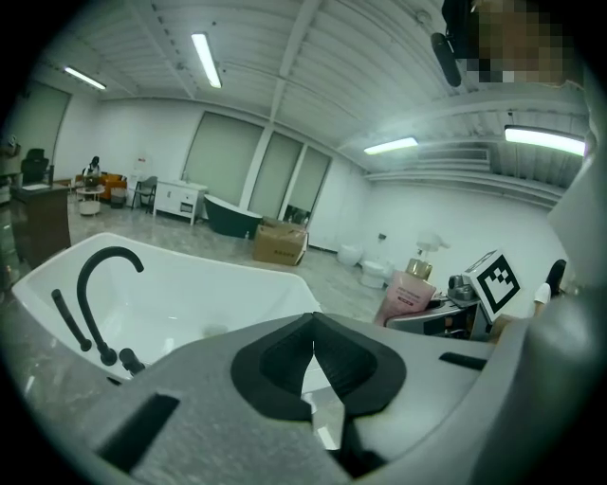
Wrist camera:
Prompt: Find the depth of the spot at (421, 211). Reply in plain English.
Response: Seen from the camera, the spot at (421, 211) lies at a depth of 256.4 centimeters.

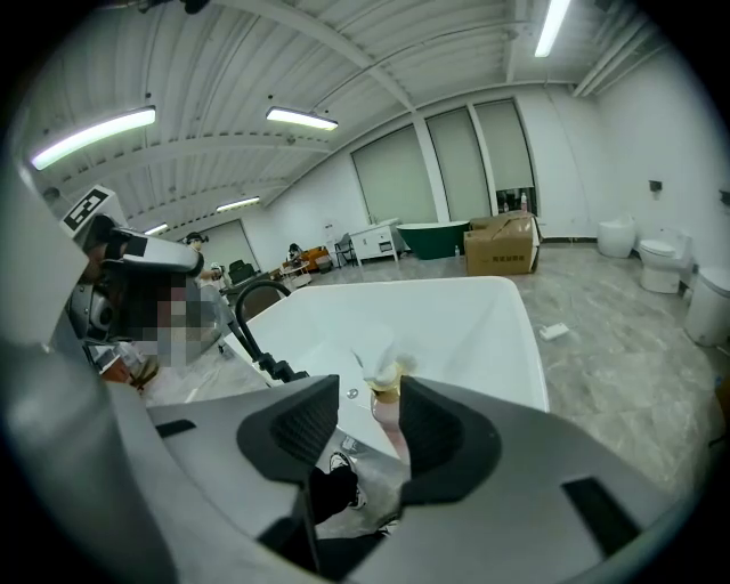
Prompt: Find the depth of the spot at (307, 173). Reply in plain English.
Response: Seen from the camera, the spot at (307, 173) lies at a depth of 396.3 centimeters.

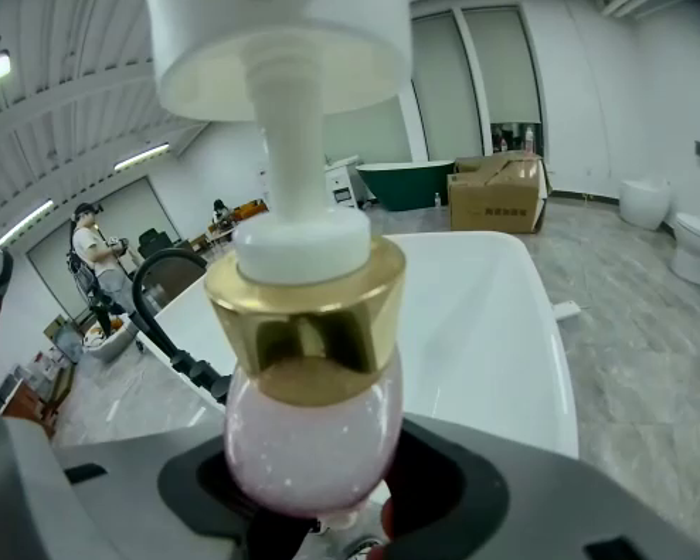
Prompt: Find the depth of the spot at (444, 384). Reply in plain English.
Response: Seen from the camera, the spot at (444, 384) lies at a depth of 68.6 centimeters.

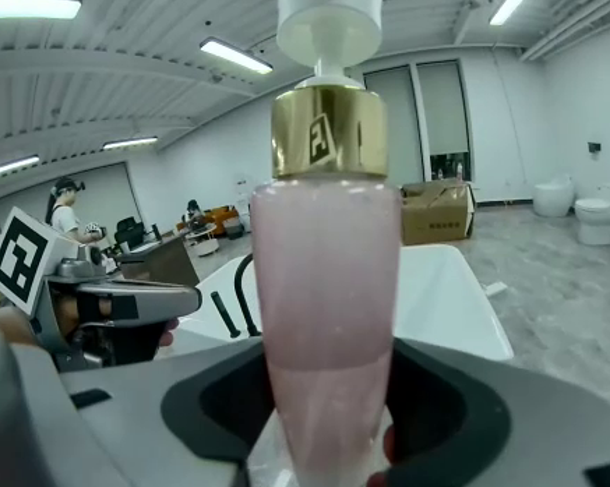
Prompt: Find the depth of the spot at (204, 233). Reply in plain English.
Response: Seen from the camera, the spot at (204, 233) lies at a depth of 389.9 centimeters.

